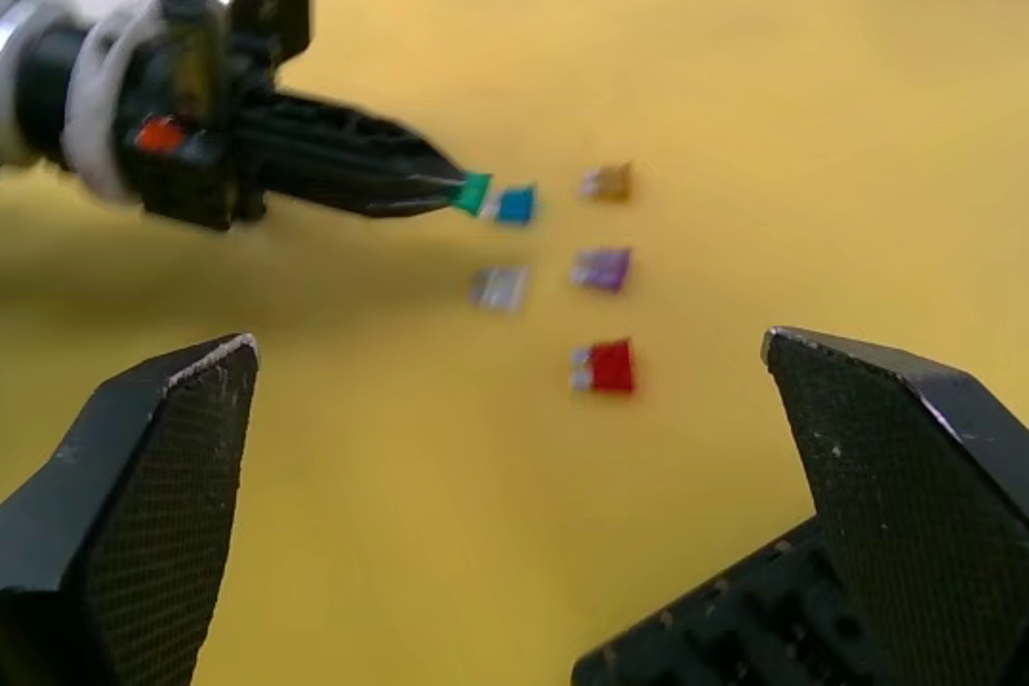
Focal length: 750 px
Measured from the camera, the green fuse at 473,191 is 10 inches away.
The 3D distance between the small translucent fuse at 605,363 and the green fuse at 473,191 comes to 3 inches.
